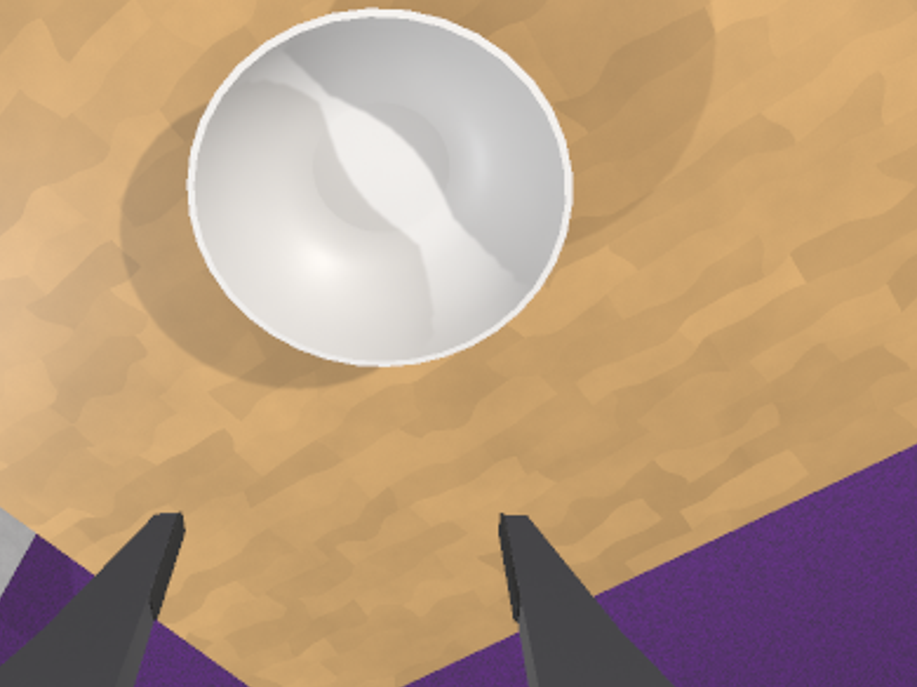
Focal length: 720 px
Operator: Is the bowl at pixel (379, 187) within a radius of 52 centimeters around the gripper fingertips? Return JSON.
Robot: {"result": true}
Operator: Measure how far the spot at (497, 403) is from the gripper's fingertips. Report lengths in cm. Roughly is fine. Return JSON.
Robot: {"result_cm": 28}
Operator: How far in the gripper's pointing direction does the spot at (579, 445) lie beyond the fingertips? Report lengths in cm. Roughly is fine. Return JSON.
Robot: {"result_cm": 22}
Operator: left or right for the spot at (422, 459)
Return JSON.
Robot: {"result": "right"}
Operator: What advance is still needed to bring the fingertips level with the spot at (422, 459)? Report lengths in cm. Roughly is fine. Return JSON.
Robot: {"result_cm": 23}
Operator: Tell me the sideways distance I'd have to cover to line up with the spot at (579, 445). Report lengths in cm. Roughly is fine. Return JSON. Count right as positive.
Robot: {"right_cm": 12}
